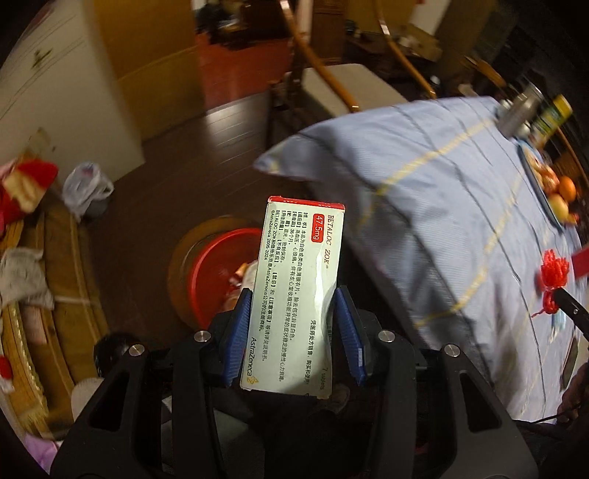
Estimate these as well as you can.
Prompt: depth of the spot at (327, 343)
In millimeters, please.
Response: 103

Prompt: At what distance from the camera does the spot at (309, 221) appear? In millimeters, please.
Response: 123

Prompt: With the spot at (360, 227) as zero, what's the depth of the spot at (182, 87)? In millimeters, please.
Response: 856

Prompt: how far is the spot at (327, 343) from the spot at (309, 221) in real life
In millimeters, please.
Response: 65

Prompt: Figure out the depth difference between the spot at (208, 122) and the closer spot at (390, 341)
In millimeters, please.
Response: 1209

